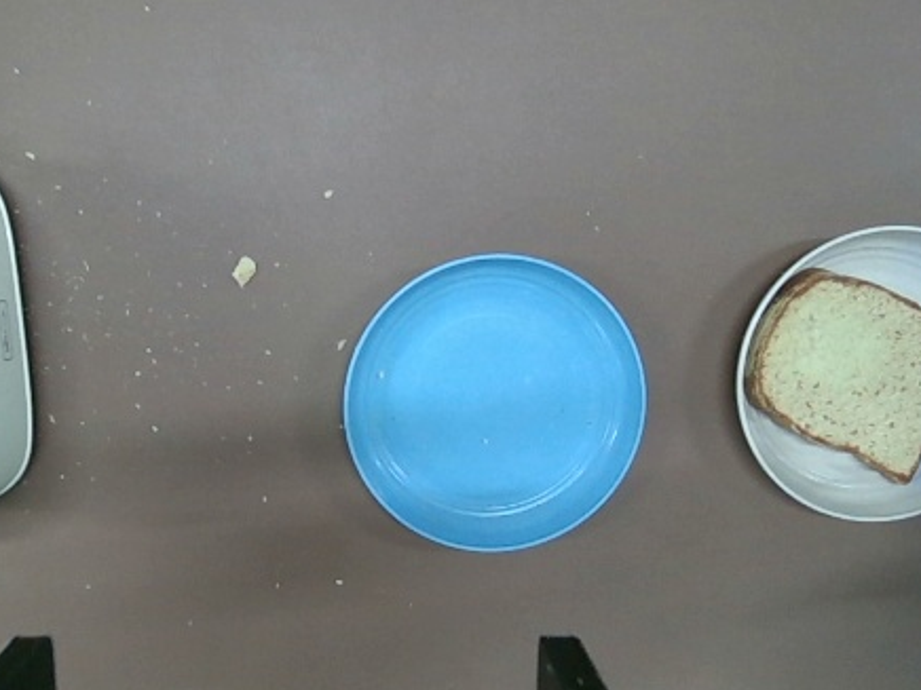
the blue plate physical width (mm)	198
